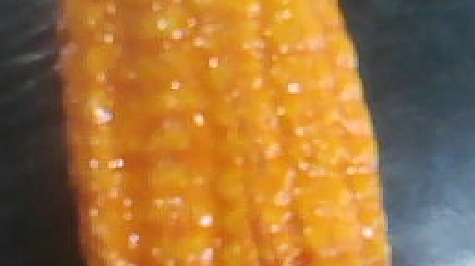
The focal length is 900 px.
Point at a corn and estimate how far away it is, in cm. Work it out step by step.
Position in the image: (222, 148)
Endpoints: (84, 250), (383, 213)
Size in pixels = sqrt((383 - 84)**2 + (250 - 213)**2) = 301 px
Physical size ~ 3.5 cm
Distance = focal length * physical size / size in pixels = 900 * 3.5 / 301 = 10.5 cm
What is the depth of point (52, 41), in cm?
13.6
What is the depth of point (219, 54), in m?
0.104
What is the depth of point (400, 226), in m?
0.148
